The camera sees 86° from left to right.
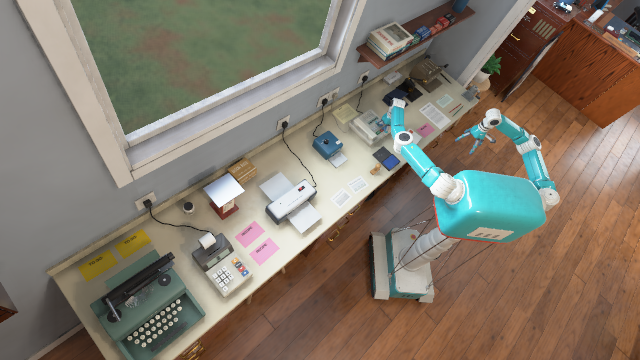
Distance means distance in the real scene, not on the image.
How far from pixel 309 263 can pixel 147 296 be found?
130.4cm

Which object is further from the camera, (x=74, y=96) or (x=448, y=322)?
(x=448, y=322)

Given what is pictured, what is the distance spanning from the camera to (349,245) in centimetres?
262.6

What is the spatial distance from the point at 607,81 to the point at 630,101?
32.2 cm

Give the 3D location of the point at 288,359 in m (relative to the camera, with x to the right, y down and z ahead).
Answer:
(-0.196, 1.118, 2.145)

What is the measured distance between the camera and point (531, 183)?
1.663m

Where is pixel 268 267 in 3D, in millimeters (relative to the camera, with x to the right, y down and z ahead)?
(-239, 406, 1599)

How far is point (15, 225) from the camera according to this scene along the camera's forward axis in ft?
3.510

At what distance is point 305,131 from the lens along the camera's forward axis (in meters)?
2.050

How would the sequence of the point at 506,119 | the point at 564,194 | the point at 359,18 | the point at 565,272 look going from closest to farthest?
the point at 359,18 → the point at 506,119 → the point at 565,272 → the point at 564,194

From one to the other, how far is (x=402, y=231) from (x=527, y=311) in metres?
1.229

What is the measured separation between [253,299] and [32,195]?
1506 millimetres

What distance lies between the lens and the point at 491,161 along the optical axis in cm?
344.1

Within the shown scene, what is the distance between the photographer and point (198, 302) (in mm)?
1457

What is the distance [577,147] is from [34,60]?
15.444ft

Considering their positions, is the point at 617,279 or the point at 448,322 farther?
the point at 617,279

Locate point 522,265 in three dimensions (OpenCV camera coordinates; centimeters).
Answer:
(170.9, 72.2, 290.6)

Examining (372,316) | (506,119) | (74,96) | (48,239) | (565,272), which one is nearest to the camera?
(74,96)

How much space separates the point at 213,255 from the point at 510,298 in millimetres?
2398

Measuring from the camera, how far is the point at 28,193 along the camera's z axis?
1.015 meters

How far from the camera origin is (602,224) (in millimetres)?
3366

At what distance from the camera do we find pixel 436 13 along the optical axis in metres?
2.179

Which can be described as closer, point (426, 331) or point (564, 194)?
point (426, 331)
